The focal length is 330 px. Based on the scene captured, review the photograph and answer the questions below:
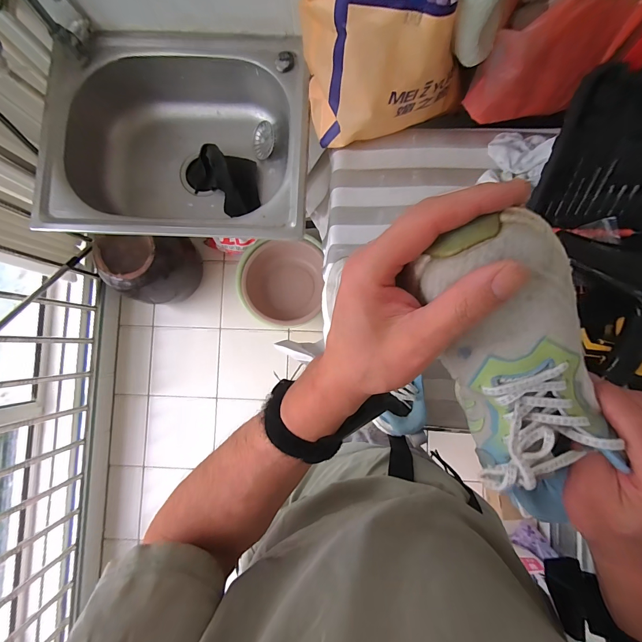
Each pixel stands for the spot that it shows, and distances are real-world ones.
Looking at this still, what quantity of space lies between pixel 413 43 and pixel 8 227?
1215 millimetres

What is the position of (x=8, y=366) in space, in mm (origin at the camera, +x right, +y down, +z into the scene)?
(-1058, 156, 1102)

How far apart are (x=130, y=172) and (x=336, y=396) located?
76.3cm

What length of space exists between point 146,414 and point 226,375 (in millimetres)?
395

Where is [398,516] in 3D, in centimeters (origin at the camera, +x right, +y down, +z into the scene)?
(7.2, 18.2, 30.2)

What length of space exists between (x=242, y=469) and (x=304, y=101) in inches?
24.54

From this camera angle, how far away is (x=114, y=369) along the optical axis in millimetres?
1426

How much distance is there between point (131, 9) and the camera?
575mm

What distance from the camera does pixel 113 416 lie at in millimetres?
1420

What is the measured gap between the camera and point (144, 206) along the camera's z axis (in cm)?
74.6

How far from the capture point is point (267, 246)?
128.6 centimetres

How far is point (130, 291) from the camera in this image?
117.3 centimetres

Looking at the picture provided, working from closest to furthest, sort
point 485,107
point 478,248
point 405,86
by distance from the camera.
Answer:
1. point 478,248
2. point 405,86
3. point 485,107

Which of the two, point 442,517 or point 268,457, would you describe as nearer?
point 268,457

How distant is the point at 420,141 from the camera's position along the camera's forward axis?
0.592 metres

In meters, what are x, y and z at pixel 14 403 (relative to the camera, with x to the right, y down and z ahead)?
(-1.036, 0.278, 1.098)

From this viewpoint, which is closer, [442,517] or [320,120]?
[442,517]

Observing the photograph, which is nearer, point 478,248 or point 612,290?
point 478,248

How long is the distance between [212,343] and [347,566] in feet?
5.504

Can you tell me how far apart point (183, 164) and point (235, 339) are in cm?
86.0

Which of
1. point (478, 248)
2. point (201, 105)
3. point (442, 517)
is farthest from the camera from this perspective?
point (201, 105)

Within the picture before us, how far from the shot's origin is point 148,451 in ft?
4.888

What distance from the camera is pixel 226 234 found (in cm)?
59.2
